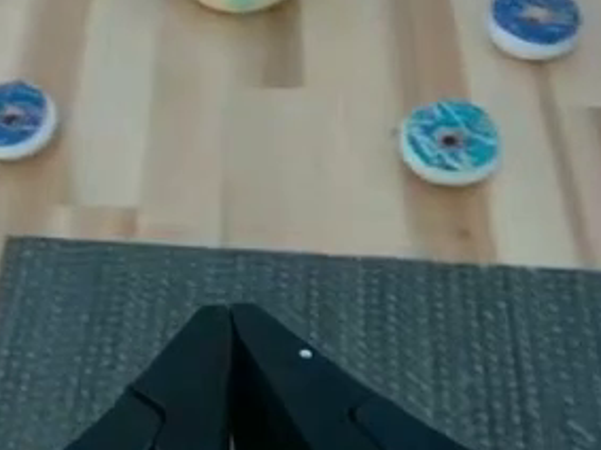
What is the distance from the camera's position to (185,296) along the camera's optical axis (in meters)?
0.328

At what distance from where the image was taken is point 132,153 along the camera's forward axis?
0.367 metres

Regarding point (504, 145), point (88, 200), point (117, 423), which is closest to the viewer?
point (117, 423)

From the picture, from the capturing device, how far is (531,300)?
34.1 cm

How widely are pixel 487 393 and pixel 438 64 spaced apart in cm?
18.9

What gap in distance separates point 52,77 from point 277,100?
13.4cm

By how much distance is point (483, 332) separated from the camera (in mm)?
331

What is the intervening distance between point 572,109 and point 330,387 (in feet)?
1.179

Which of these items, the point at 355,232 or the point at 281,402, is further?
the point at 355,232

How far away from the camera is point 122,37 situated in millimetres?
409

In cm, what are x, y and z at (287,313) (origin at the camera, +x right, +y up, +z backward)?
(-0.7, -4.1, -32.8)

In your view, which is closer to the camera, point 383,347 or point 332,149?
point 383,347

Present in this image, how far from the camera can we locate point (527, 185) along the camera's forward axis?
1.223 ft

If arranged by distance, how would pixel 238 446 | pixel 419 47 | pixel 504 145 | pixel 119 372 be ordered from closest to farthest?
pixel 238 446 → pixel 119 372 → pixel 504 145 → pixel 419 47

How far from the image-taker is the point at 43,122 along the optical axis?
1.166 ft

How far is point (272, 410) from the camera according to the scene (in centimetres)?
7.7

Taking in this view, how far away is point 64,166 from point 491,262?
0.222m

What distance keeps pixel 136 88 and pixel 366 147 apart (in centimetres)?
13.4

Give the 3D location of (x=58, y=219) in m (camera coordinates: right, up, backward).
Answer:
(-0.126, 0.003, -0.344)

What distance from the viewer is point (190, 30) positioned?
0.413 m

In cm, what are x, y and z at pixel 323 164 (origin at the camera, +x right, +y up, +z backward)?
(1.1, 3.2, -37.1)

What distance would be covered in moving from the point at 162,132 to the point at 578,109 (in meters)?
0.224

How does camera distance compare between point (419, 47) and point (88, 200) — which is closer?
point (88, 200)
